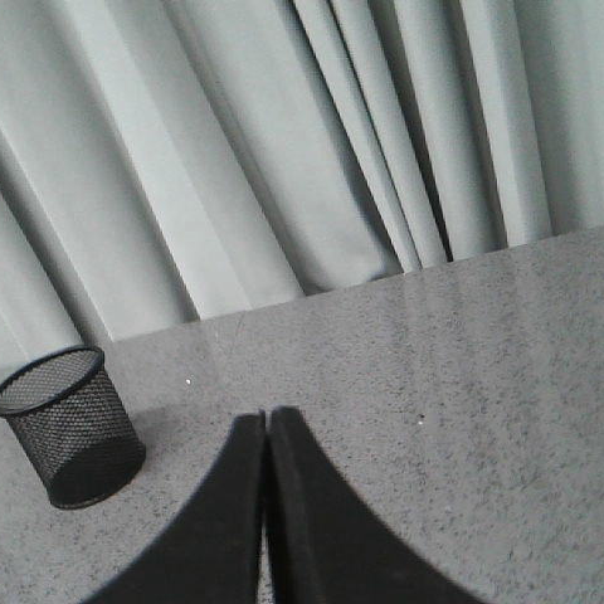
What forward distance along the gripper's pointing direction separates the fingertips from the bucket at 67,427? 11.3 inches
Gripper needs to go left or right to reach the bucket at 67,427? left
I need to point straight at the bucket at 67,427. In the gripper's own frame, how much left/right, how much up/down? left 5.6 inches and down 7.1 inches
